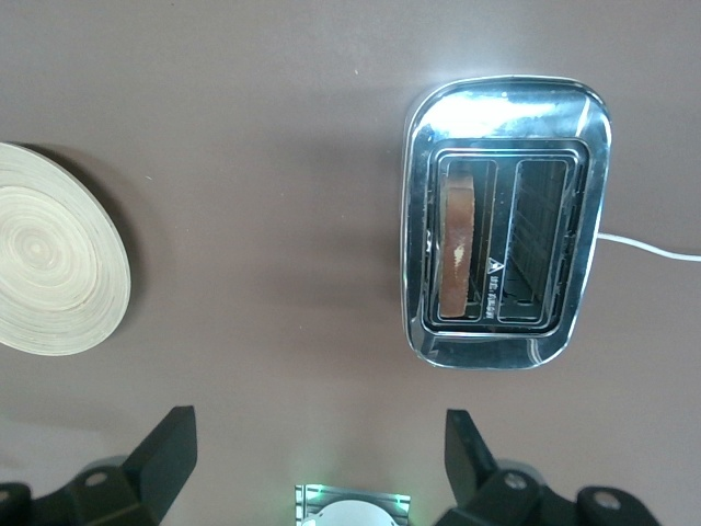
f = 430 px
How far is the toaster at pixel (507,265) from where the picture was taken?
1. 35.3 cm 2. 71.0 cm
1
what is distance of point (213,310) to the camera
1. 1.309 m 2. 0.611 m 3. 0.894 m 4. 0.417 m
2
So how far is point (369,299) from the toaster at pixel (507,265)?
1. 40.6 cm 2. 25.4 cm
2
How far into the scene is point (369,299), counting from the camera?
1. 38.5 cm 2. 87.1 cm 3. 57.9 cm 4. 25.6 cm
3
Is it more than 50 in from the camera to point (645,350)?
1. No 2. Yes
1
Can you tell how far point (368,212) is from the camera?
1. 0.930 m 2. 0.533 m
2
